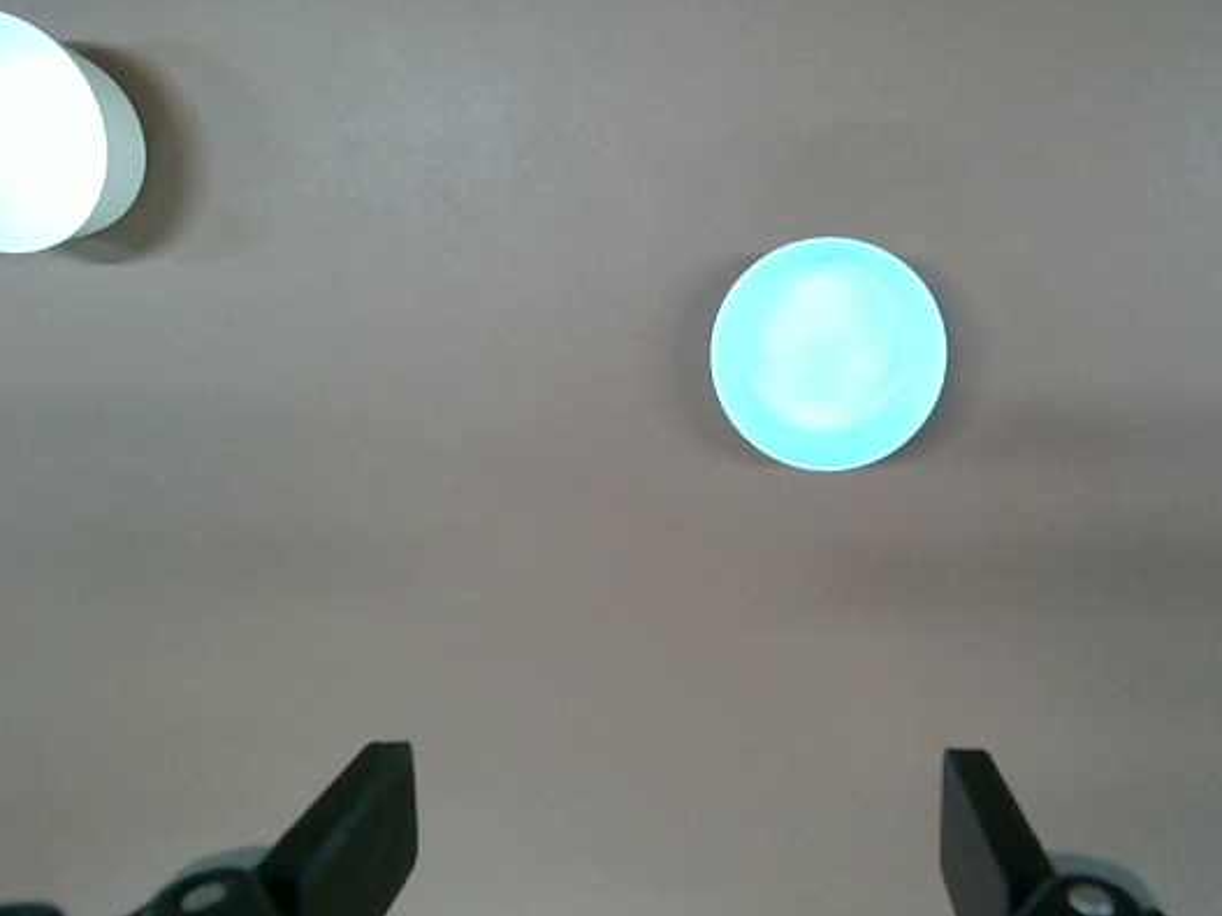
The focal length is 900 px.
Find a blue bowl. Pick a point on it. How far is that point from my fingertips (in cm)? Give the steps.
Where the fingertips would meet: pixel (686, 768), depth ≈ 16.4 cm
Blue bowl: pixel (831, 353), depth ≈ 49.4 cm
Ahead = object depth - fingertip depth = 49.4 - 16.4 = 33.0 cm
Right of the fingertips ≈ 5.8 cm
Down from the fingertips ≈ -10.8 cm
Distance = sqrt(ahead^2 + right^2 + down^2) = sqrt(33.0^2 + 5.8^2 + (-10.8)^2) = 35.2 cm
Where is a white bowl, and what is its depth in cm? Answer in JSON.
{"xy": [38, 133], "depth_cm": 47.0}
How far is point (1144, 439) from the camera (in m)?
0.496
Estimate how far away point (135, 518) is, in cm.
54.9
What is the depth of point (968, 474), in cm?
50.7
